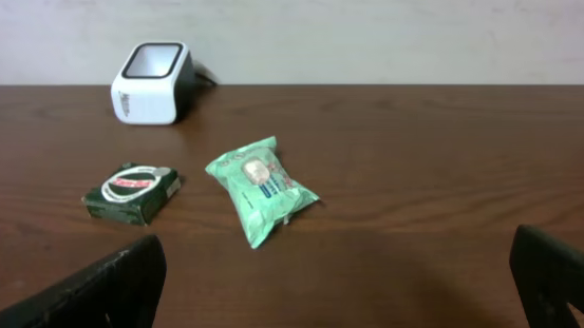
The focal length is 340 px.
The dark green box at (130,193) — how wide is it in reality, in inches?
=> 2.9 in.
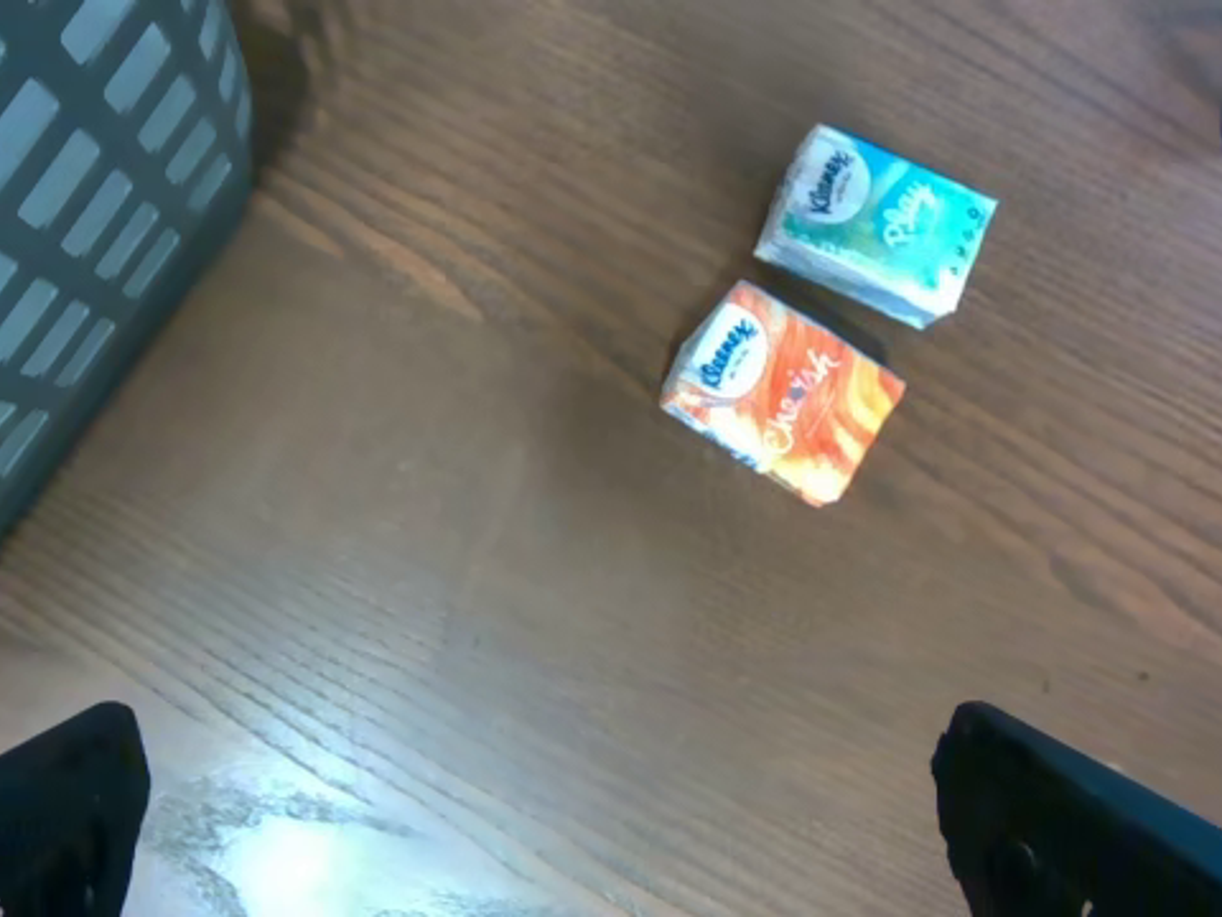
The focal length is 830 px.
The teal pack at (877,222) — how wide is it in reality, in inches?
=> 2.1 in.
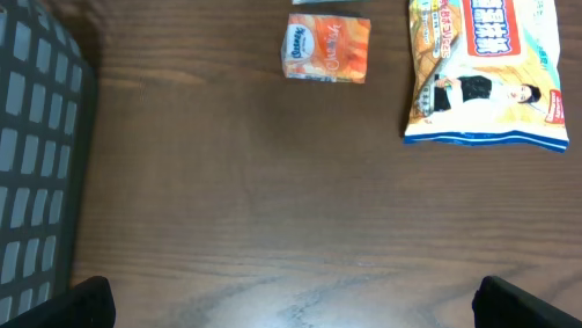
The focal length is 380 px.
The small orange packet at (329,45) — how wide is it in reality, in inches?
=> 2.9 in.
